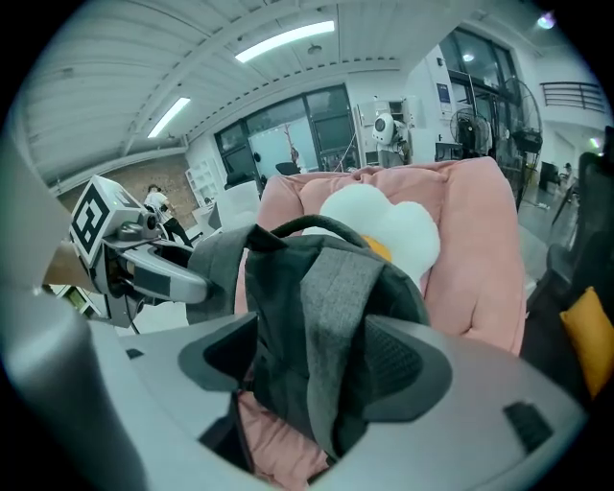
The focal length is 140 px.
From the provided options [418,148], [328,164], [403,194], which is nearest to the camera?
[403,194]

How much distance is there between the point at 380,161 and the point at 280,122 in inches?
101.18

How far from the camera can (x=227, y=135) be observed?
122.39 inches

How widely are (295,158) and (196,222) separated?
130.61 inches

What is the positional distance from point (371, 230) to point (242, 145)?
14.562ft

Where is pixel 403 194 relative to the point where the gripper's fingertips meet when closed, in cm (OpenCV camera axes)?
(19.9, -15.9, 15.9)

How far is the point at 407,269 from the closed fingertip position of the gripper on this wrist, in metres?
0.243

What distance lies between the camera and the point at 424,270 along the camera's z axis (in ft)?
0.773

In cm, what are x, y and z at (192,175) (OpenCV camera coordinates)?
(-339.2, -196.5, 322.7)

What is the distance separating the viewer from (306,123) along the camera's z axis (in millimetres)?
2828

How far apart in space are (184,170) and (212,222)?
3674 millimetres

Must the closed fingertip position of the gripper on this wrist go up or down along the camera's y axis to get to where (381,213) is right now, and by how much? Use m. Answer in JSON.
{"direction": "up", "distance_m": 0.115}

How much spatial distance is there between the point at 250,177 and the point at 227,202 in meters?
1.124

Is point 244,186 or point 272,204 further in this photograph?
point 244,186

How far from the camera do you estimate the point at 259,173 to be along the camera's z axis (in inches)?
143.12

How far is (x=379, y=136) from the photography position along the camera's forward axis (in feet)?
5.252

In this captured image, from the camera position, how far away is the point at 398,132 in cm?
154.6

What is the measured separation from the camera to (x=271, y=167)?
3.518 metres

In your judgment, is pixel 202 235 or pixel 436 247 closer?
pixel 436 247

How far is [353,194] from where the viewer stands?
0.944 ft

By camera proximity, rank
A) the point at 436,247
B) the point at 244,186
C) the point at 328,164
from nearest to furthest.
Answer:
the point at 436,247 < the point at 244,186 < the point at 328,164

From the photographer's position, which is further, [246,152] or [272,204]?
[246,152]

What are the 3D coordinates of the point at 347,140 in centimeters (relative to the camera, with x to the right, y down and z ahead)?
(85.0, -243.8, 291.4)

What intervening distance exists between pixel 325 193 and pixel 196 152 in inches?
197.86

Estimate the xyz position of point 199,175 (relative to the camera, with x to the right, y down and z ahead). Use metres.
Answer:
(-3.122, -1.917, 3.224)

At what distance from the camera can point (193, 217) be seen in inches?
134.94

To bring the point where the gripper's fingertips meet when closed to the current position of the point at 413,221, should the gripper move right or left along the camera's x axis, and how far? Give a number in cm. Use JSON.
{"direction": "right", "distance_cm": 19.7}
